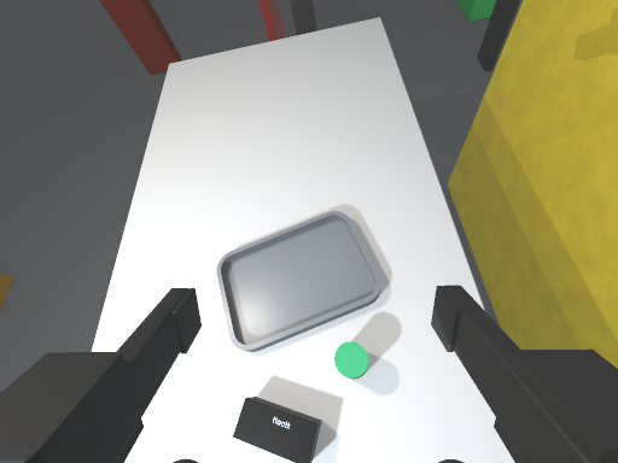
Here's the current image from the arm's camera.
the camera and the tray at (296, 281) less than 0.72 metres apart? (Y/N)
Y
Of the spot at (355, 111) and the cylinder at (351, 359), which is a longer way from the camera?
the spot at (355, 111)
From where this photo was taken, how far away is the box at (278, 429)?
approx. 0.304 metres
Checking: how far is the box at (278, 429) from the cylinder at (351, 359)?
approx. 0.106 metres
